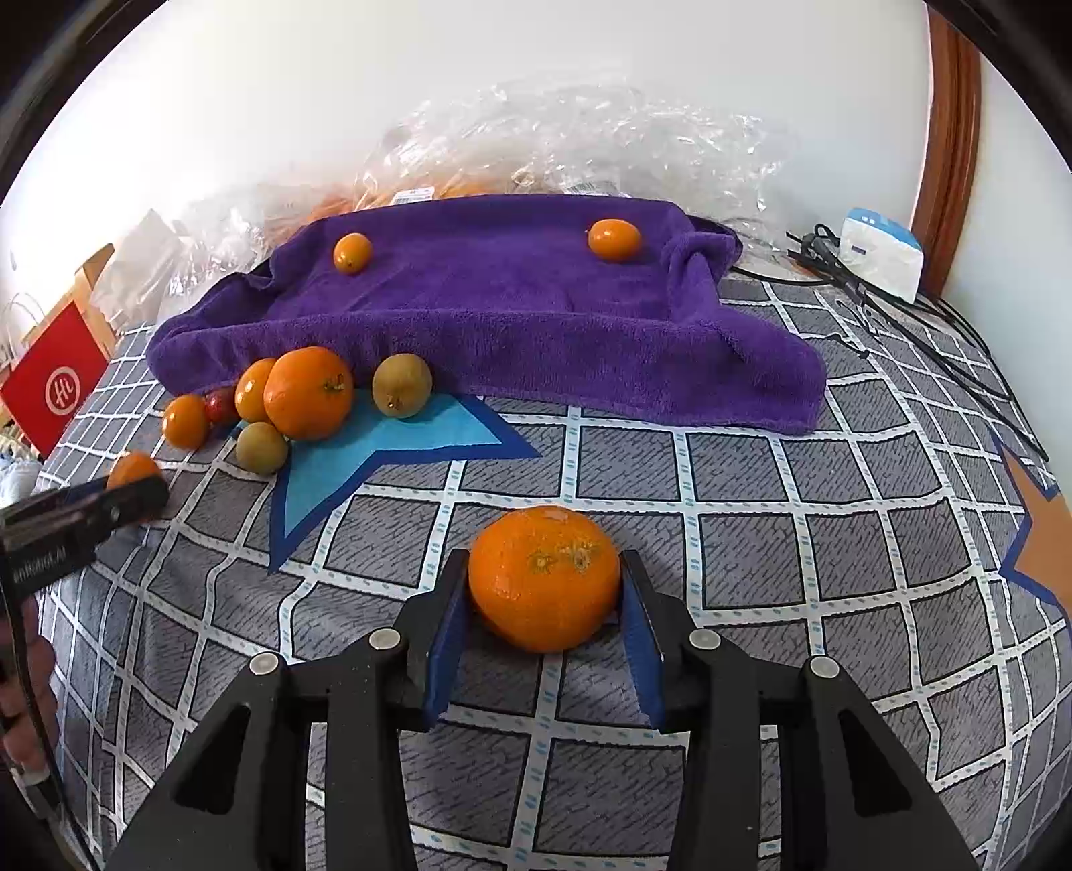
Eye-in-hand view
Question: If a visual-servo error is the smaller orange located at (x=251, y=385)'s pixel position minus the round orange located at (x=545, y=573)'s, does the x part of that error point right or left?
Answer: left

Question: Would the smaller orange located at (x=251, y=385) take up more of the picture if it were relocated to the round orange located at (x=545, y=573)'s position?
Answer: yes

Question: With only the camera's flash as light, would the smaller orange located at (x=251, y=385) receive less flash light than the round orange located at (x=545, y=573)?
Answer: yes

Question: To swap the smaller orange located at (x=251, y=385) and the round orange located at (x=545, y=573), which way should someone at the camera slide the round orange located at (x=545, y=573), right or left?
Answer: left

